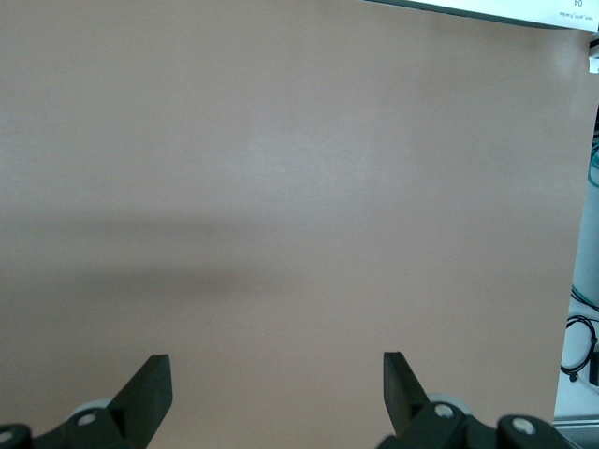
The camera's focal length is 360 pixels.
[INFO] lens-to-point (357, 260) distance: 61.1 cm
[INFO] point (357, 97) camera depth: 58.4 cm
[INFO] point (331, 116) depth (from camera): 58.1 cm
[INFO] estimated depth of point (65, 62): 51.5 cm
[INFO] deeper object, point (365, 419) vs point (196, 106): Point (365, 419)
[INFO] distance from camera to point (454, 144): 61.6 cm
